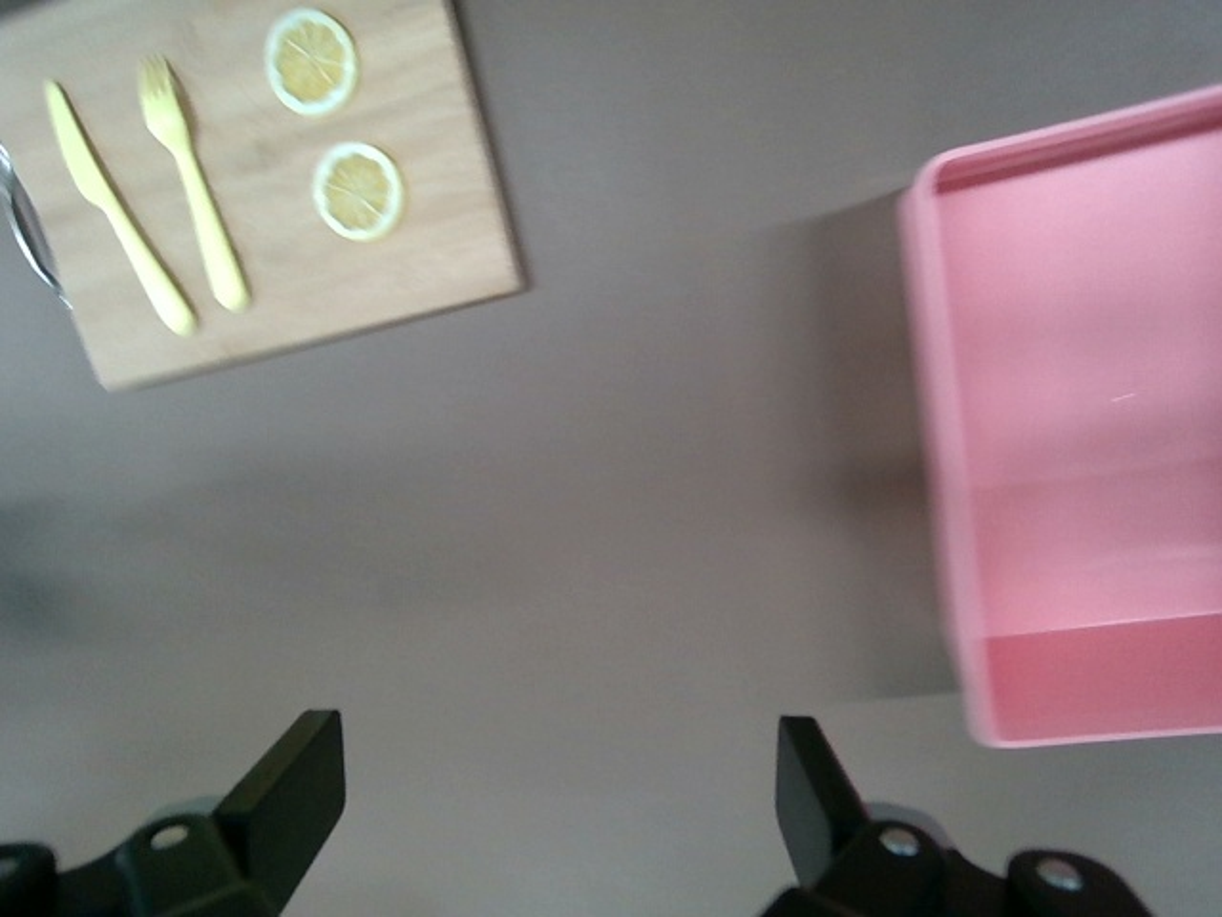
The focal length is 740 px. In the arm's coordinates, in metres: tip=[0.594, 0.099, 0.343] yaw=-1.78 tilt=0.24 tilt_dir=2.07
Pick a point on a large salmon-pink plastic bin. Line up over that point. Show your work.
Large salmon-pink plastic bin: at (1062, 247)
Going straight down, the gripper lands at: (687, 414)
Error right in the picture ~ 0.218 m
Error up in the picture ~ 0.105 m
Picture right, in the arm's axes = (cos(yaw), sin(yaw)) = (cos(-1.78), sin(-1.78)) = (-0.208, -0.978)
Picture up, in the arm's axes = (-sin(yaw), cos(yaw)) = (0.978, -0.208)
Move = error right * picture right + error up * picture up = 0.218 * (-0.208, -0.978) + 0.105 * (0.978, -0.208) = (0.057, -0.235) m
Target = tip + move = (0.594, 0.099) + (0.057, -0.235) = (0.651, -0.136) m
Length of the move = sqrt(0.057**2 + (-0.235)**2) = 0.242 m
Lined up before moving (within 0.02 m)? 0.242 >= 0.02, so no
